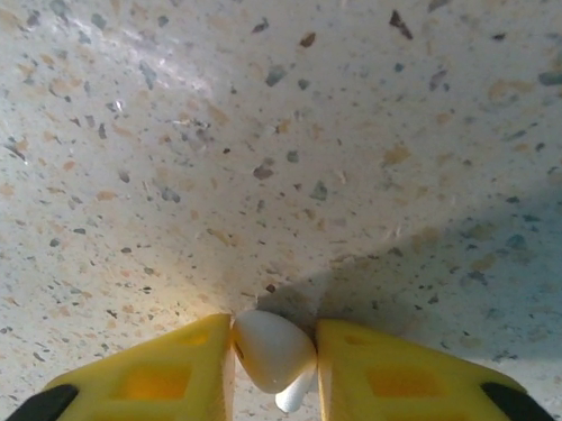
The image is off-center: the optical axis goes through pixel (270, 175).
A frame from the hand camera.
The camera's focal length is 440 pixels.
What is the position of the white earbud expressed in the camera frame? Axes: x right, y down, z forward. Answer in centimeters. (0.0, 3.4, 8.6)
